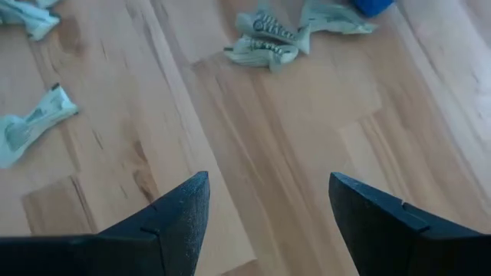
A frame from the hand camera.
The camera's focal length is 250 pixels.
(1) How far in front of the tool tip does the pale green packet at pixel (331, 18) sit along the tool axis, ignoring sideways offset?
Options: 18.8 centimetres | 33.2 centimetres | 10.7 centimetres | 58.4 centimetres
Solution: 10.7 centimetres
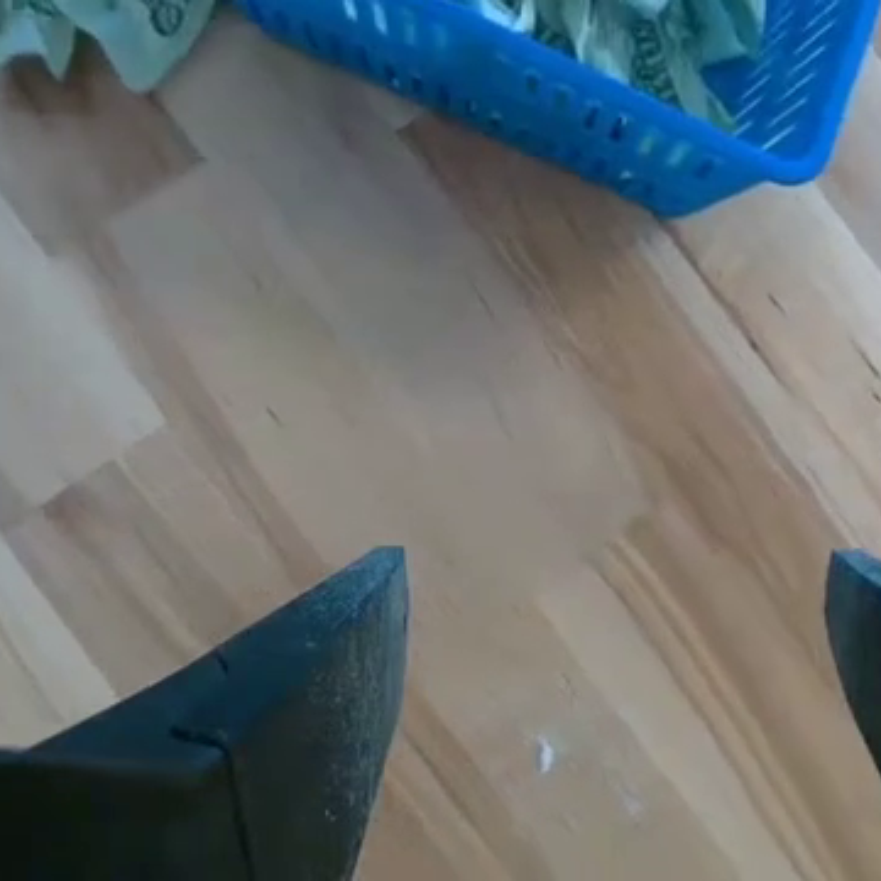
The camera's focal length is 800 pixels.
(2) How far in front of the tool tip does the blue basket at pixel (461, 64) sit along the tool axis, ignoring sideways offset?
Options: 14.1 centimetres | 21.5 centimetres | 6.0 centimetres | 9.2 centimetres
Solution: 9.2 centimetres
